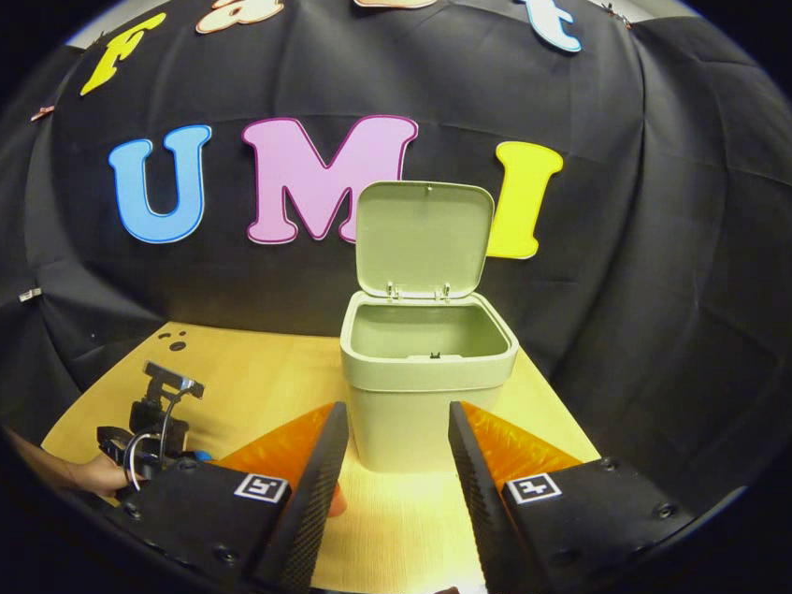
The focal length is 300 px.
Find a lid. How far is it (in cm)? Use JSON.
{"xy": [424, 219], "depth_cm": 41.0}
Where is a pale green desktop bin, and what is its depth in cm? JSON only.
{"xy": [429, 345], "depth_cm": 53.1}
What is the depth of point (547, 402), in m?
0.51
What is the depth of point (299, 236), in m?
0.61
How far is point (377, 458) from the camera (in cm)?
34.4
